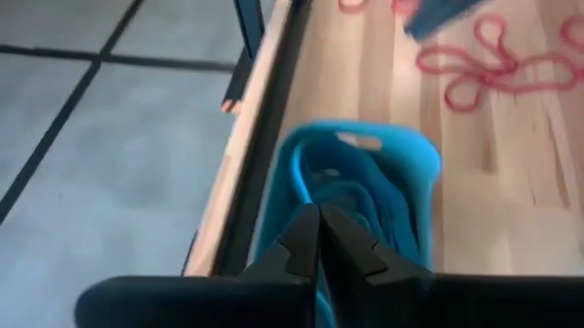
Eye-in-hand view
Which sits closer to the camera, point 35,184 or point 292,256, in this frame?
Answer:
Point 292,256
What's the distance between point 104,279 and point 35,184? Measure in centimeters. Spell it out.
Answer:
Sixty centimetres
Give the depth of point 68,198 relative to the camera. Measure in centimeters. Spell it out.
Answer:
One hundred twenty-five centimetres
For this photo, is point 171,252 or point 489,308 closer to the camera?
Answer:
Point 489,308
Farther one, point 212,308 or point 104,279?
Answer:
Point 104,279
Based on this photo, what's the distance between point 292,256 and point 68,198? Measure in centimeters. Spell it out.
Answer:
One hundred fifty-three centimetres
